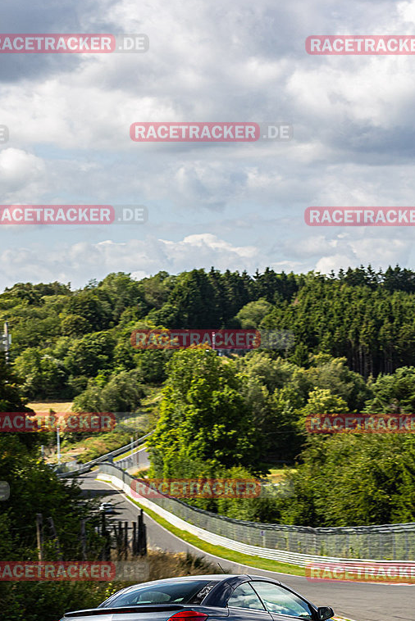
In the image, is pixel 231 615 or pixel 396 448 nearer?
pixel 231 615

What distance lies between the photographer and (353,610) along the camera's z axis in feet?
84.5

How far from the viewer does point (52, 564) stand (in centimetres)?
1949

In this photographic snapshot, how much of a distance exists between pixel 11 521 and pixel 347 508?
43331 millimetres

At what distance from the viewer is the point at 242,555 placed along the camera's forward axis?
57.4m

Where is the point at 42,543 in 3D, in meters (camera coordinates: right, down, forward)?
(-3.79, 5.35, 21.01)

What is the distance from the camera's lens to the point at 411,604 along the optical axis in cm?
2662

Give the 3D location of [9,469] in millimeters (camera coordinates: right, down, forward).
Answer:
(-5840, 4681, 27120)

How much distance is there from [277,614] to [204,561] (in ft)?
78.9

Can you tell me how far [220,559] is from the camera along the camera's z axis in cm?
5333

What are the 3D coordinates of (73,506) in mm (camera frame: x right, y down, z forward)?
(-4180, 6124, 28609)

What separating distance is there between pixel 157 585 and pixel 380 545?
1446 inches

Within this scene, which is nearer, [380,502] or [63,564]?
[63,564]

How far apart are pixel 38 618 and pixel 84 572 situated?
3.60 m

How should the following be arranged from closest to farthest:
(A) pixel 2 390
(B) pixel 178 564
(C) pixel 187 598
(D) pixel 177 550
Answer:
(C) pixel 187 598
(B) pixel 178 564
(A) pixel 2 390
(D) pixel 177 550

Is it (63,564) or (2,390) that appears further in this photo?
(2,390)

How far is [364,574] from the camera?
138 ft

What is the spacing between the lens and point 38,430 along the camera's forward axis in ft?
120

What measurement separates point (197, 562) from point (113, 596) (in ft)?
73.3

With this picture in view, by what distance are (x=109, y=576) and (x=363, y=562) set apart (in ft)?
81.1

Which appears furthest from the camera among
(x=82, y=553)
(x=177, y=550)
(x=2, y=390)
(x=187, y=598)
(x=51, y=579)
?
(x=177, y=550)

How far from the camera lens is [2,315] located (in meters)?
47.7

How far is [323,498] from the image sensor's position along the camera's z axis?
228 ft
